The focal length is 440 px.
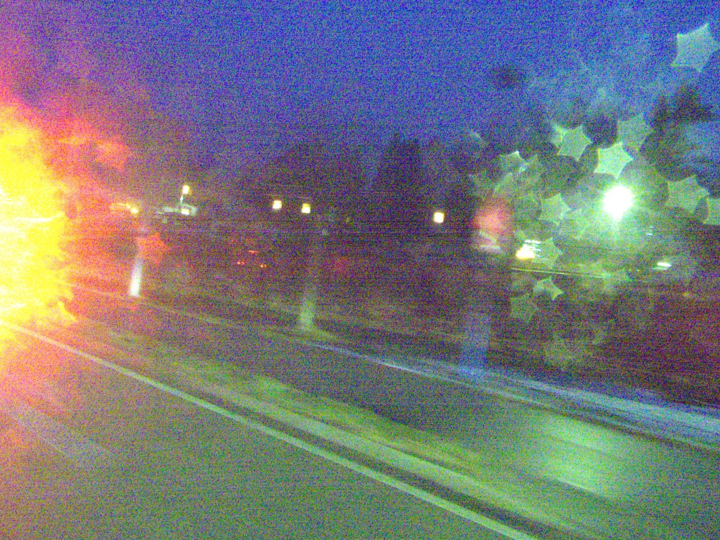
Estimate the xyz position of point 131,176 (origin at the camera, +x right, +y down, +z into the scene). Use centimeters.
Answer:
(-631, -248, 1284)

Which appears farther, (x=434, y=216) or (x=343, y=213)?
(x=434, y=216)

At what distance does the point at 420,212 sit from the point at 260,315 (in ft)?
89.0

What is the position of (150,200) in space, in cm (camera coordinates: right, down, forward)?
(-604, -193, 1338)

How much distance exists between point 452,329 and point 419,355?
212 inches

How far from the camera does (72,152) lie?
1170 centimetres

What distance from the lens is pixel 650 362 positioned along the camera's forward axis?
529 inches

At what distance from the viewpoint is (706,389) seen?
12712 millimetres

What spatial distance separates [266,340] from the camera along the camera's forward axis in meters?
8.98

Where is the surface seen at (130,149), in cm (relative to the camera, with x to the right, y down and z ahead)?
(-629, -319, 1279)

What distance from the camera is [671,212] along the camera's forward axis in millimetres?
28054

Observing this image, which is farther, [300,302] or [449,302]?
[300,302]

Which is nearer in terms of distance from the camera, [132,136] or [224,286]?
[132,136]

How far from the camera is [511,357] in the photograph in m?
13.4

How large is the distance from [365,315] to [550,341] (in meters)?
6.78

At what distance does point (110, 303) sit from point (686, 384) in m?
16.4

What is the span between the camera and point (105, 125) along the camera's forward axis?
39.5ft

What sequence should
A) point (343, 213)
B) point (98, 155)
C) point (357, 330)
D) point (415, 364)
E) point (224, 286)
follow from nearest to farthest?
1. point (415, 364)
2. point (343, 213)
3. point (98, 155)
4. point (357, 330)
5. point (224, 286)

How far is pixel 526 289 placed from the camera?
15214 mm

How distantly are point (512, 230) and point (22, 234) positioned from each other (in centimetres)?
2596

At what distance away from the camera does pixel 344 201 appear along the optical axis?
462 inches

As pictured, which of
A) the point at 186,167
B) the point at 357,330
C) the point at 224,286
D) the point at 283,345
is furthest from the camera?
the point at 224,286

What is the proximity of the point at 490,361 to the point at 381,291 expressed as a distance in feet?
19.0
